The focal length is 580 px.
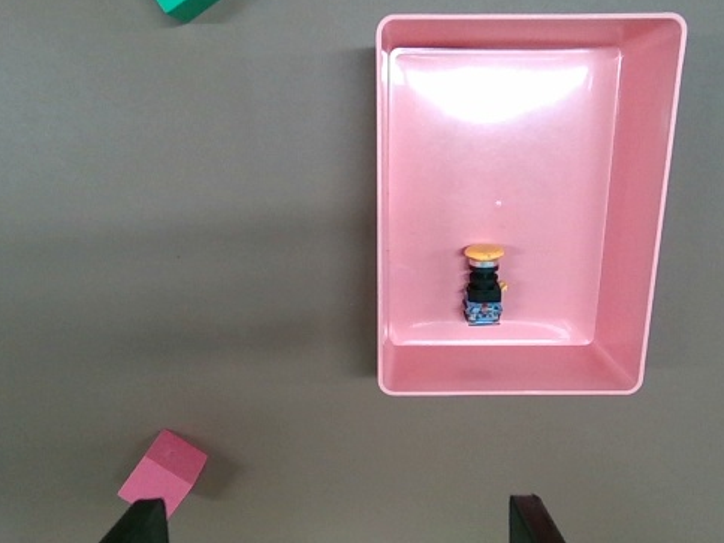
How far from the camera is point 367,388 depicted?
63.4 cm

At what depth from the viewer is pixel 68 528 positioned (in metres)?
0.693

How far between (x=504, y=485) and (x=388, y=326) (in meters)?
0.238

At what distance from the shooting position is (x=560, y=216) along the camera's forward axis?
58.0cm

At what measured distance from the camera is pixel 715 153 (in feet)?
1.836

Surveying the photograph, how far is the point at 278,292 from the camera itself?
0.612 m

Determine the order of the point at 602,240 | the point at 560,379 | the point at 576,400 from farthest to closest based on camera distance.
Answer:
the point at 576,400 > the point at 602,240 > the point at 560,379

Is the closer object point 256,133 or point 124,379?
point 256,133

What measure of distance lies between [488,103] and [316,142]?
0.170 meters

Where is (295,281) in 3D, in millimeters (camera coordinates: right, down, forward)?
(-69, 11, 608)

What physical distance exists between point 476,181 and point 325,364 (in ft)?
0.820

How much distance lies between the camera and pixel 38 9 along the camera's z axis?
554mm

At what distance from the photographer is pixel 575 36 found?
506mm

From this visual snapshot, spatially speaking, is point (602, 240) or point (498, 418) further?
point (498, 418)

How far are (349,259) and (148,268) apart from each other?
0.210 metres

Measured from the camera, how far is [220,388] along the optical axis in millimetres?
641

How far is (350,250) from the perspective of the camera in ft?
1.963

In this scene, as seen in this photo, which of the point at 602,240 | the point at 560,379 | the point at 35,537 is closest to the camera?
the point at 560,379

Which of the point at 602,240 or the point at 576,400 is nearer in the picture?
the point at 602,240

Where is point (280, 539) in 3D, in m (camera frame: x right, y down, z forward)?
(-0.098, 0.323, 0.685)

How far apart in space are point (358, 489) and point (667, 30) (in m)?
0.552

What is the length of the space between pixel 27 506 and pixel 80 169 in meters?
0.413

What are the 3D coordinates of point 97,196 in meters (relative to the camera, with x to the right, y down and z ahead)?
(-0.267, -0.075, 0.595)
